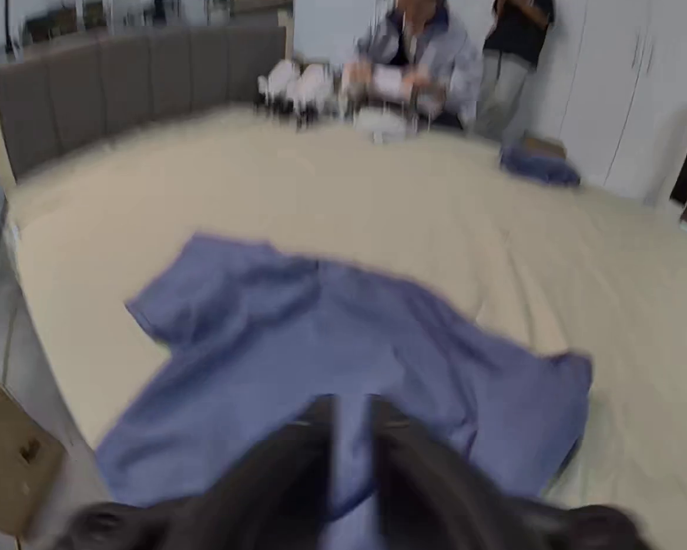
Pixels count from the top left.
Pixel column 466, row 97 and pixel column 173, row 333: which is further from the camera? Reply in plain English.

Pixel column 466, row 97 is the farther one.

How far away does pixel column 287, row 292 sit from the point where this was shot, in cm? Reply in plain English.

About 35.9 centimetres.

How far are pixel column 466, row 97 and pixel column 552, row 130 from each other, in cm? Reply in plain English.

~134.1 centimetres

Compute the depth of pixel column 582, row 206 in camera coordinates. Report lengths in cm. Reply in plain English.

61.2 centimetres.

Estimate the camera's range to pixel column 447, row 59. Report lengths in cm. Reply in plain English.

I'd say 106.1 centimetres.

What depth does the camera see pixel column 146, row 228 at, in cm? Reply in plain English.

44.1 centimetres.

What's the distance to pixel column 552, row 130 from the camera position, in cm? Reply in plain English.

The depth is 194.0 centimetres.

